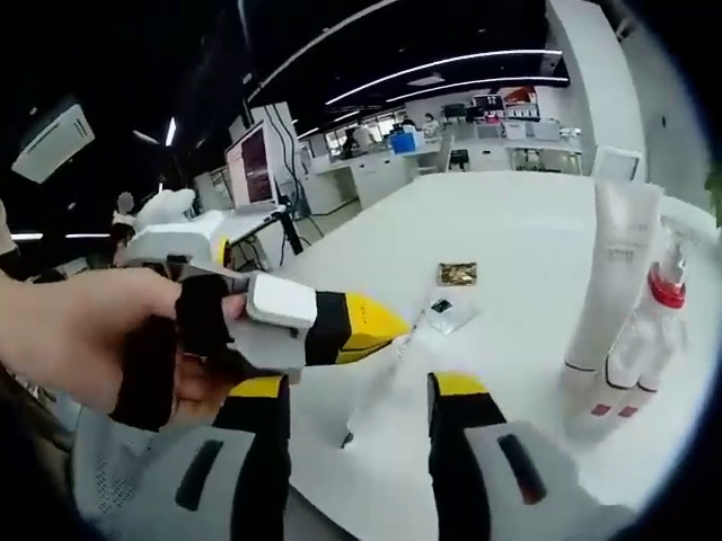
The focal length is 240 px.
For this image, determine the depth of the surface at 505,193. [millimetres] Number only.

603

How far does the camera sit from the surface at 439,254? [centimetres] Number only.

41.9

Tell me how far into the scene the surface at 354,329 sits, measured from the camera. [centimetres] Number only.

11.9

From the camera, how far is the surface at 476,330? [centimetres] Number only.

24.7

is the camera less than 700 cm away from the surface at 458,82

yep

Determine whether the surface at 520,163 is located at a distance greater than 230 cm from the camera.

yep

